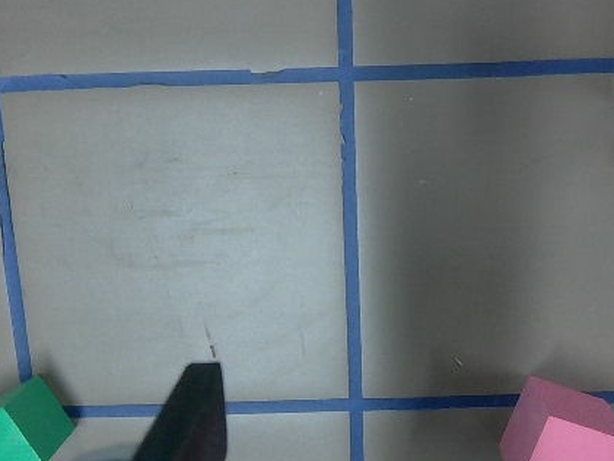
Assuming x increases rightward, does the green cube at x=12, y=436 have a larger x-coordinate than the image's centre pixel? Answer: no
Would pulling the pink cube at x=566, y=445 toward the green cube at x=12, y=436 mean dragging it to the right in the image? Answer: no
